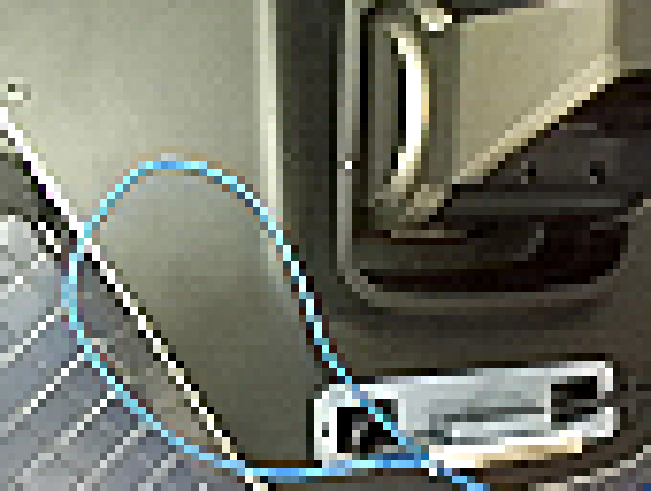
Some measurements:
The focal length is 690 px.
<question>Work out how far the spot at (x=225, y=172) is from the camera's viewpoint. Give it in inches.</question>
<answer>Roughly 15.6 inches from the viewpoint.</answer>
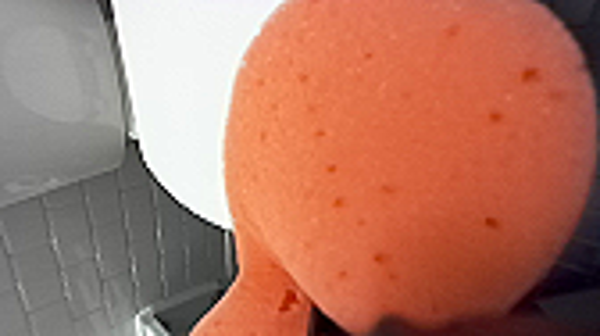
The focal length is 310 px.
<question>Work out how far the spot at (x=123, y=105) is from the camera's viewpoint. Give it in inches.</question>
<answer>Roughly 22.4 inches from the viewpoint.</answer>
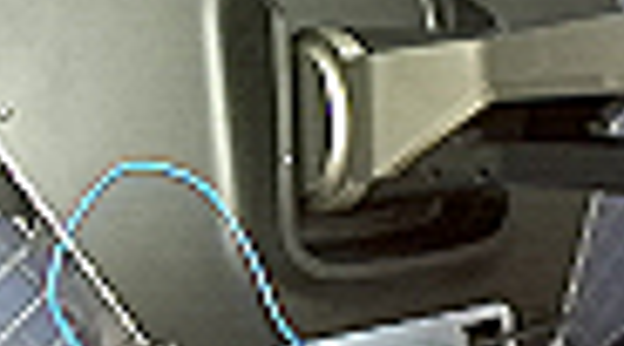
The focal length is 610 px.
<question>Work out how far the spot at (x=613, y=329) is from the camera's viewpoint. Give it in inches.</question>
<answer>Roughly 45.5 inches from the viewpoint.</answer>
